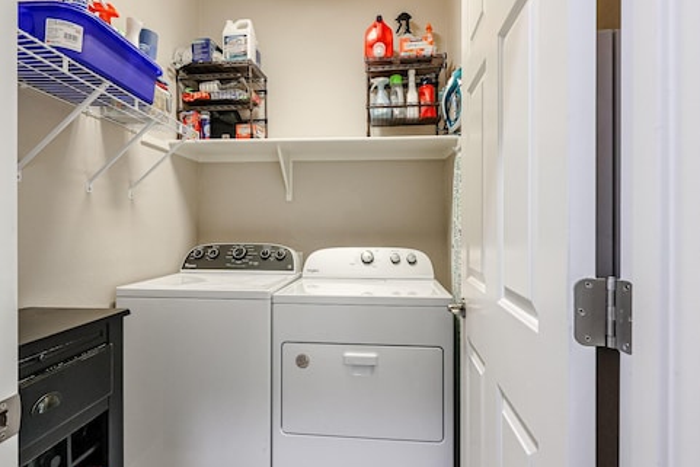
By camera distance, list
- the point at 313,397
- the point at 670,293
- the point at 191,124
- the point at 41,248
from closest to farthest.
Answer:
the point at 670,293 → the point at 41,248 → the point at 313,397 → the point at 191,124

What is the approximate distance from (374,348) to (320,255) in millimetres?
761

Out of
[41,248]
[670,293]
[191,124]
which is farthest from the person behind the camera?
[191,124]

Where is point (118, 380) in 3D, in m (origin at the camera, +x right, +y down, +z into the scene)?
(-0.68, 0.43, 1.30)

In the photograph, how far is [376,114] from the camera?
2.40 metres

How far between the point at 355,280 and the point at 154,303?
97 centimetres

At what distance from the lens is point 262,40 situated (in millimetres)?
2707

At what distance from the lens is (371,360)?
1751mm

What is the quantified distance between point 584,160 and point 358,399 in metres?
1.42

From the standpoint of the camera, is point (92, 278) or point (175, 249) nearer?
point (92, 278)

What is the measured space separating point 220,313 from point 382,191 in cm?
125

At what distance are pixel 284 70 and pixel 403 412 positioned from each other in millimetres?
2042

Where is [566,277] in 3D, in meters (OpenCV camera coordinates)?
(0.30, 0.06, 0.62)

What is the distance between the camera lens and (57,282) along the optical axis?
5.02ft

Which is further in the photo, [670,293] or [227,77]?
[227,77]

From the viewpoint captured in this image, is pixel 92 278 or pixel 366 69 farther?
pixel 366 69

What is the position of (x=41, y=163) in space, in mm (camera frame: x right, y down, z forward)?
(-1030, -233, 1476)

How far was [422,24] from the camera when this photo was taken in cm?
262

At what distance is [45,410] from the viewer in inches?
39.5

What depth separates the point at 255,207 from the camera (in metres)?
2.72

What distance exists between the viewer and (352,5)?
2.66 meters

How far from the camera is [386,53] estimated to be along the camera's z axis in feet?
7.80

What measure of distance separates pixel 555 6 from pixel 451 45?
195 centimetres
